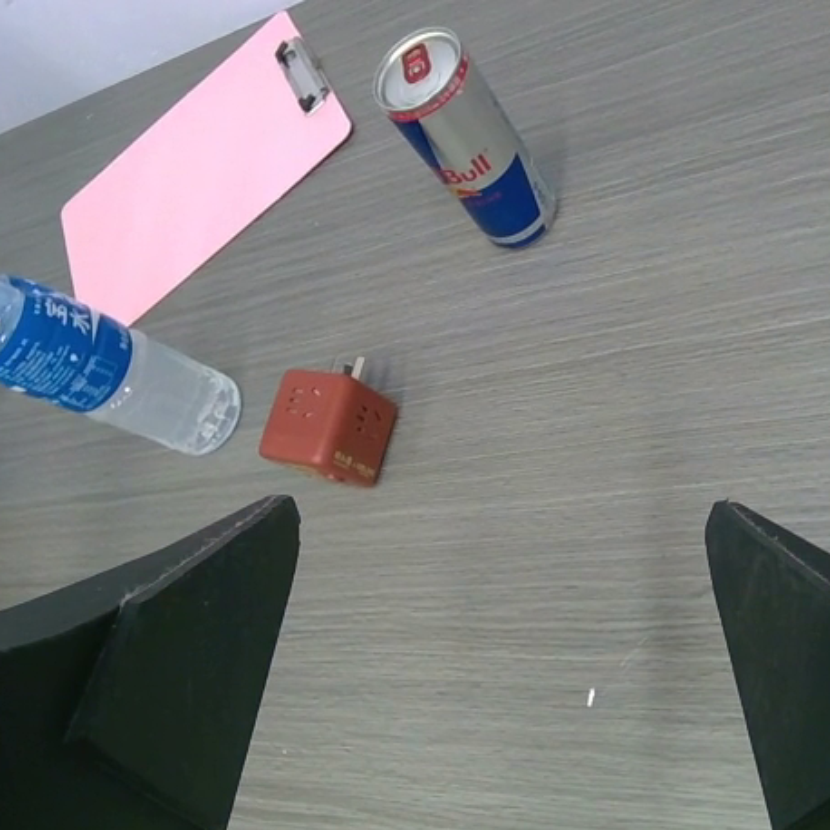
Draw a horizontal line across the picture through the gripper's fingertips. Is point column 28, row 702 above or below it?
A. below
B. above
A

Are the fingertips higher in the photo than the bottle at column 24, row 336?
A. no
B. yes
A

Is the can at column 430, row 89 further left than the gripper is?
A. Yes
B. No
A

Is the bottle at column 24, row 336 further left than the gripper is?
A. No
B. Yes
B

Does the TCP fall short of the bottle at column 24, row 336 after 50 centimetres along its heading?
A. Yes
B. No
B

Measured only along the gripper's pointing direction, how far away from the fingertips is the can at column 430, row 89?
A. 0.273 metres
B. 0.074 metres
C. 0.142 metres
A

